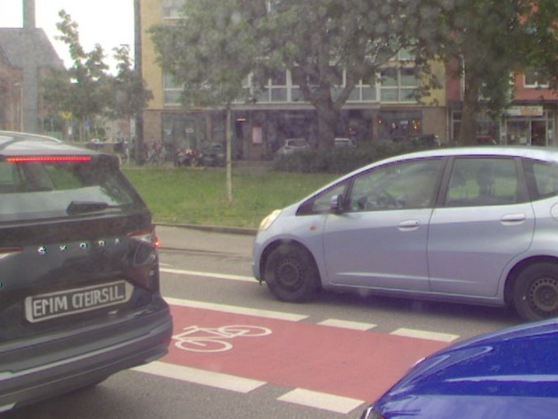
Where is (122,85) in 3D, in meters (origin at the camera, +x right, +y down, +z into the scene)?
(-7.43, -5.70, 37.27)

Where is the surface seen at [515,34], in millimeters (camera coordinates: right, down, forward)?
(9518, -6789, 30995)

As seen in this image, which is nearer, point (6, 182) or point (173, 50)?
point (6, 182)

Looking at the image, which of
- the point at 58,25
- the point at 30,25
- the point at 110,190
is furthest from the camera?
the point at 58,25

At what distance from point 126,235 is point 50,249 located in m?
0.52

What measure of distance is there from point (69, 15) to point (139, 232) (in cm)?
2575

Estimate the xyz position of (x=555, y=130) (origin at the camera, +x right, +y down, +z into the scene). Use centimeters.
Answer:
(1810, -500, 5074)

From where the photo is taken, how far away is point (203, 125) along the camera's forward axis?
51.1m

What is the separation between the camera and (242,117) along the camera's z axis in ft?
167

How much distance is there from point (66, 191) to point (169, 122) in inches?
1847

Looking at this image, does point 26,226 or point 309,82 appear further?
point 309,82

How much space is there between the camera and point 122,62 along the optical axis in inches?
1461

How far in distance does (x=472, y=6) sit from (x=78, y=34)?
1401 centimetres

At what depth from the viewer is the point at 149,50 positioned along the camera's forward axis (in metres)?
50.5

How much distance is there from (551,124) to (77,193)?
51271 mm

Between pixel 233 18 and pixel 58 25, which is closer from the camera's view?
pixel 233 18

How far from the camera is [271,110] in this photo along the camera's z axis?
50.8 meters

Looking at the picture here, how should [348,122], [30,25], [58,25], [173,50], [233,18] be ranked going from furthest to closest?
[348,122] > [173,50] > [58,25] > [30,25] > [233,18]

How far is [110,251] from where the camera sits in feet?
13.4

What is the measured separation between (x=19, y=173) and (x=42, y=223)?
0.48 m

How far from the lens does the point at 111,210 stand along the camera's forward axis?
414cm

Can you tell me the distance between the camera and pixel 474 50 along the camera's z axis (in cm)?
3035

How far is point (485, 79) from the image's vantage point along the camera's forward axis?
3469 centimetres
